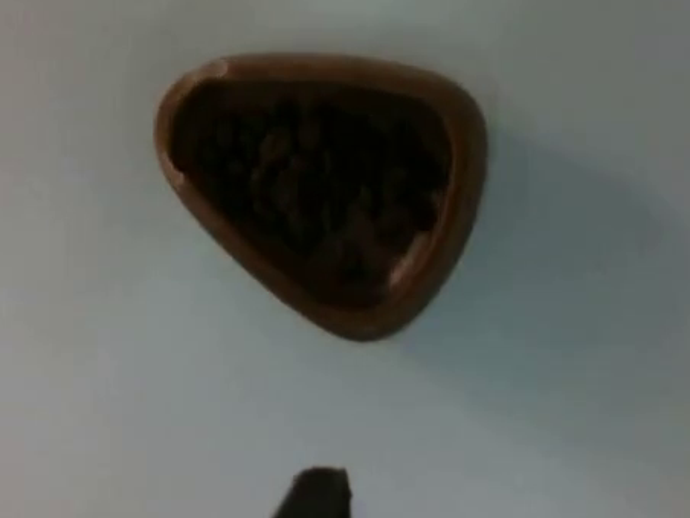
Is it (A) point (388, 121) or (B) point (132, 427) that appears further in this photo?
(B) point (132, 427)

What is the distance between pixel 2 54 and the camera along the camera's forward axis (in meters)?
0.29

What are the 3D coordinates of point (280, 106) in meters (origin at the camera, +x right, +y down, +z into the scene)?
(-0.018, -0.042, 0.257)

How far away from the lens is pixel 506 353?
26.6 centimetres

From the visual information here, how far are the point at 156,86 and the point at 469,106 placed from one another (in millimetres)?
94

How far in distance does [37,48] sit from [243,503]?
15.0cm

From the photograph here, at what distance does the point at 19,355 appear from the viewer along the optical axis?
290 millimetres

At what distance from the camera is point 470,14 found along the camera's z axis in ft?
0.88

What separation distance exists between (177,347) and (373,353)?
5.9cm

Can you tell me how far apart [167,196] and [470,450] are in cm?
11.7

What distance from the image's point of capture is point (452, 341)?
0.27m

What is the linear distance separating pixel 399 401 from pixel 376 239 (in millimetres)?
50

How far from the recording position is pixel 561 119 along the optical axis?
264mm

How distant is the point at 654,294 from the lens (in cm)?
25.9

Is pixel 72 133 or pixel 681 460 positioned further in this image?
pixel 72 133

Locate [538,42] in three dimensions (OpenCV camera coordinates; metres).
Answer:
(0.055, -0.062, 0.265)

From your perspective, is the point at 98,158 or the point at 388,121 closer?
the point at 388,121

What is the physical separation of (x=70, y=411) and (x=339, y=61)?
133 millimetres

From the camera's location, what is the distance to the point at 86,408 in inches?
11.27

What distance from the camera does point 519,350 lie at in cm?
26.5

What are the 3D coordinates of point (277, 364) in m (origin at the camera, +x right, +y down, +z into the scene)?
(-0.020, 0.031, 0.277)
